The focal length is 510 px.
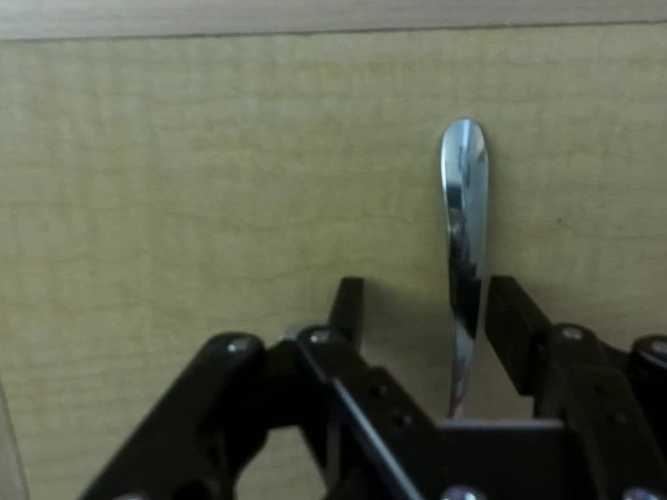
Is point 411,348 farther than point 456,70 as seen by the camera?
Yes

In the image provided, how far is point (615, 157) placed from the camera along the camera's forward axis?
0.16 m

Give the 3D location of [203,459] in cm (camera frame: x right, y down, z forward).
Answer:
(-2.2, 3.5, 8.5)

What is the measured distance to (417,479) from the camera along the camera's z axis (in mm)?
73

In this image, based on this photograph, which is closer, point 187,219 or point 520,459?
point 520,459

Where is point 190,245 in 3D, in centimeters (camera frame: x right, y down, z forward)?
(-4.4, -0.1, 15.7)

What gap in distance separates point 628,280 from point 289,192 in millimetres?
123

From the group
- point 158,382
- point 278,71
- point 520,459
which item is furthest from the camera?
point 158,382

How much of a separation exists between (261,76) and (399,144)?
0.148 feet

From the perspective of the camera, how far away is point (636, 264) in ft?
0.58

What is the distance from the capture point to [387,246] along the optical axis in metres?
0.17

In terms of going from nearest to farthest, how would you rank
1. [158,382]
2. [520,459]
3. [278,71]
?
[520,459] < [278,71] < [158,382]

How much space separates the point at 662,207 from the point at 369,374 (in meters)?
0.13

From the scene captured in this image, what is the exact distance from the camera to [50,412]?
16.8 cm

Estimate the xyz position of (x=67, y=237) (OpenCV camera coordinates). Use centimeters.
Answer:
(-7.9, -0.4, 15.2)

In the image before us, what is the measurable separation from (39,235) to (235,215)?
0.06m

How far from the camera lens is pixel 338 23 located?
0.464 feet

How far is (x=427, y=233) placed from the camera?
165mm

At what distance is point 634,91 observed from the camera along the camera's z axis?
158 mm

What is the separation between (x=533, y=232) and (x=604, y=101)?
0.04 meters

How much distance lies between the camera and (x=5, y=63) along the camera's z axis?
5.32 inches

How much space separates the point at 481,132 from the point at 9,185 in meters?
0.14

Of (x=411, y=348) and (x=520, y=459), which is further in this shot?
(x=411, y=348)
